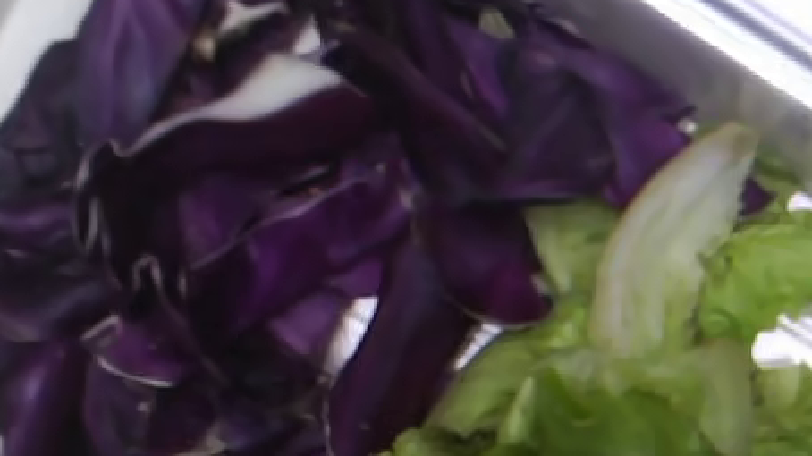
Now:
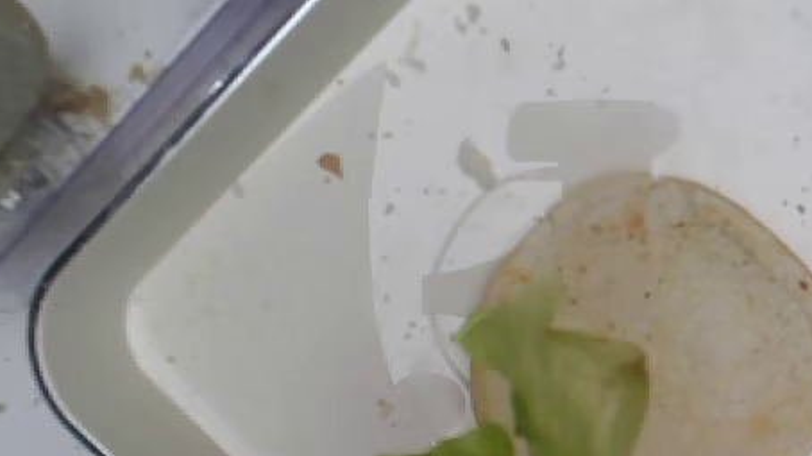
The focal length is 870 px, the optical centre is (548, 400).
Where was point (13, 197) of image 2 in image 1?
out of view
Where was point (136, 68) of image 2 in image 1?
out of view
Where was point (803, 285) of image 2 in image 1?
out of view
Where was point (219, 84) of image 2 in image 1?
out of view
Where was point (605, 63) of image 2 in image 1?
out of view
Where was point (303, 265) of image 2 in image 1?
out of view
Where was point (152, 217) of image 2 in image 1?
out of view
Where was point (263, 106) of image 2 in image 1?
out of view
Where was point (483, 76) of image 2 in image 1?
out of view
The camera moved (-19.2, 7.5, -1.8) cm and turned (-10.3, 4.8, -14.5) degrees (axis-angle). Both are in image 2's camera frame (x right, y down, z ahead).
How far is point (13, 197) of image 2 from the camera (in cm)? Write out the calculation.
Match in image 1: out of view, so can't triangulate
Depth ≈ 22.1 cm
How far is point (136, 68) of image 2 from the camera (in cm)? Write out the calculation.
Match in image 1: out of view, so can't triangulate
Depth ≈ 21.5 cm
